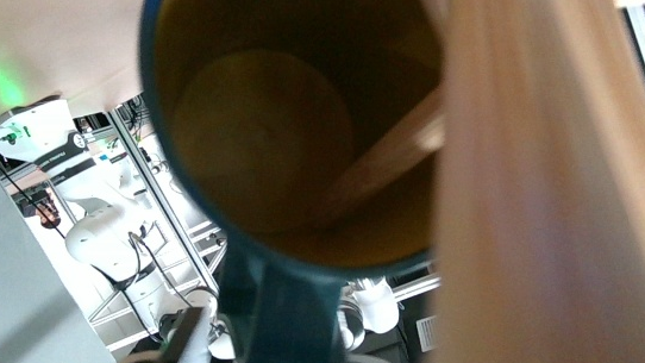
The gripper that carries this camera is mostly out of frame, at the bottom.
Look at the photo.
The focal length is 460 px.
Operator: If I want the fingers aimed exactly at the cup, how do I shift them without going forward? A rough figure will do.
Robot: Right by 10mm, up by 109mm.
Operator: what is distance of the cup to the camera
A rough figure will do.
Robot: 163mm.
